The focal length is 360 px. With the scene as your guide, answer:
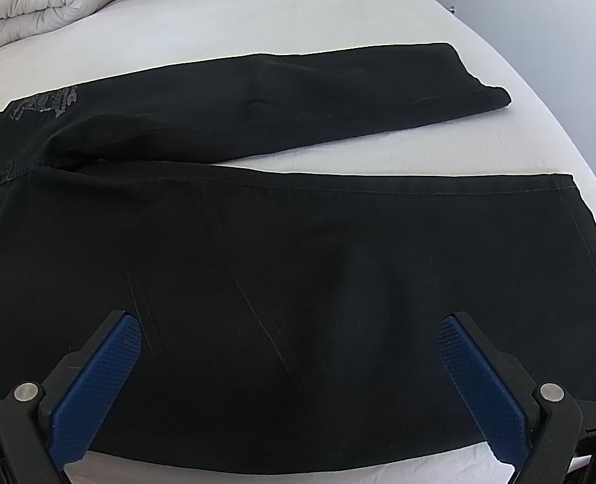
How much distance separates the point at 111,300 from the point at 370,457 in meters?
0.21

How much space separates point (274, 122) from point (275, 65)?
0.458 feet

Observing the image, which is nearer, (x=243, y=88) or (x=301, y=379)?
(x=301, y=379)

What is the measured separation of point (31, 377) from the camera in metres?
0.20

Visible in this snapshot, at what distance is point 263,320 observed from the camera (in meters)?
0.23

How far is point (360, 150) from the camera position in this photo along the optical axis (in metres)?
0.33

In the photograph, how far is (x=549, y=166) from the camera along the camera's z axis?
0.31 metres

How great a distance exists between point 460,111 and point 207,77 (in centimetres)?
33.0

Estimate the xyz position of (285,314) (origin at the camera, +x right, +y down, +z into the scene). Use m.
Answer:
(-0.008, 0.047, 0.234)

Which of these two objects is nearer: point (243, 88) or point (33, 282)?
point (33, 282)

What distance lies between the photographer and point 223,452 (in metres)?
0.18

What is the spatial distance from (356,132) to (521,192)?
173 mm

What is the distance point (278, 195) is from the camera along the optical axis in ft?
0.97

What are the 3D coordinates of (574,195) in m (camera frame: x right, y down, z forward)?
(0.277, -0.040, 0.282)

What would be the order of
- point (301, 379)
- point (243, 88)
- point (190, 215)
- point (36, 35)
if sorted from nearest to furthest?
point (301, 379), point (190, 215), point (243, 88), point (36, 35)

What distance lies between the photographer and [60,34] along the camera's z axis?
2.954ft

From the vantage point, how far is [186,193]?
30.1 cm

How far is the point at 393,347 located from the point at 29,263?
0.31m

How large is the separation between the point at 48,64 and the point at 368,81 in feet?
2.77

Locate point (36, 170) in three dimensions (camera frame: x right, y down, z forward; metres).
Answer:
(-0.288, -0.072, 0.317)

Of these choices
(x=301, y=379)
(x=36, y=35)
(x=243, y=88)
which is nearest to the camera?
(x=301, y=379)

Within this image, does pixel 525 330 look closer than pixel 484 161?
Yes

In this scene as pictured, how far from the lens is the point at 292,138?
34.0 centimetres
